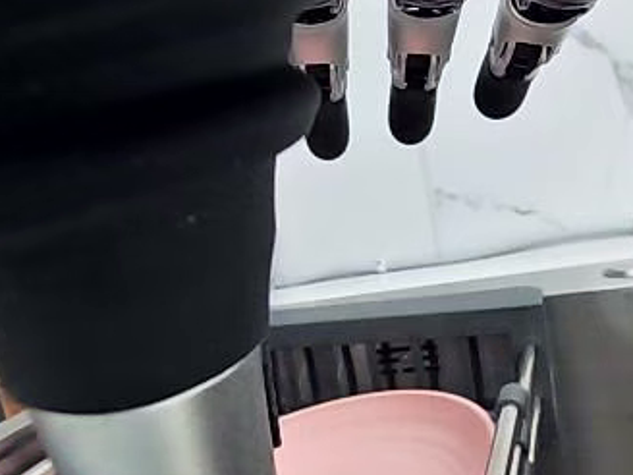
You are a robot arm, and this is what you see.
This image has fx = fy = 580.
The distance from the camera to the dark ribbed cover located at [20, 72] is 4.6 centimetres.
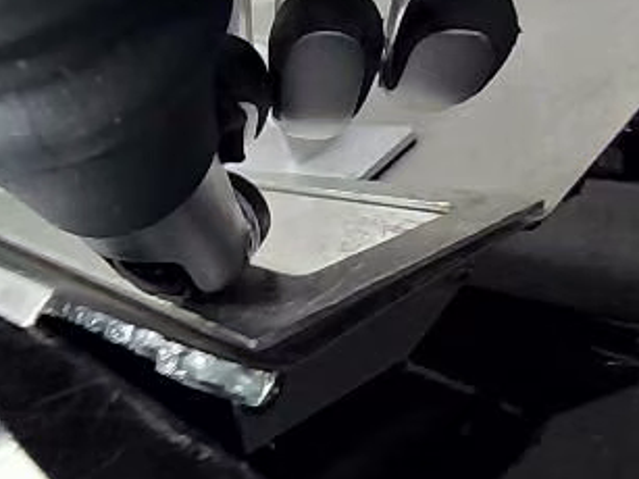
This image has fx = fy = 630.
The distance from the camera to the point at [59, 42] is 5.8 centimetres.
